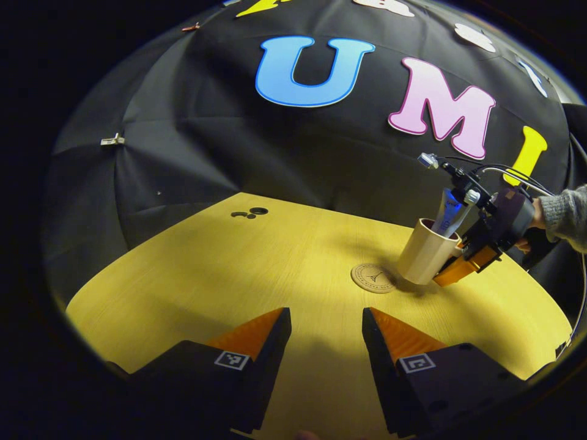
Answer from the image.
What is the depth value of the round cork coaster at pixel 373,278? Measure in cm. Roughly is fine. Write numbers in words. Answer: Thirty-one centimetres.
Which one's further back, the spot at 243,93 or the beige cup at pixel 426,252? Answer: The spot at 243,93.
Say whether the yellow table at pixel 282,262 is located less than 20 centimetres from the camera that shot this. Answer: No.
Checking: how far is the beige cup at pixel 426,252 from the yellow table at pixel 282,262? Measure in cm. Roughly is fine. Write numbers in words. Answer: Twenty-four centimetres.
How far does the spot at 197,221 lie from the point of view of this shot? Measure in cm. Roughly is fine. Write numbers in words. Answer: Forty-three centimetres.
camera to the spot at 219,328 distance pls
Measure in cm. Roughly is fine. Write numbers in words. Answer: Nineteen centimetres.
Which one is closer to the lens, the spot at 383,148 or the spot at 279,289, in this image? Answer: The spot at 279,289.
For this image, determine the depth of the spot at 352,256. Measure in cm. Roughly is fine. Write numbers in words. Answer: Thirty-nine centimetres.
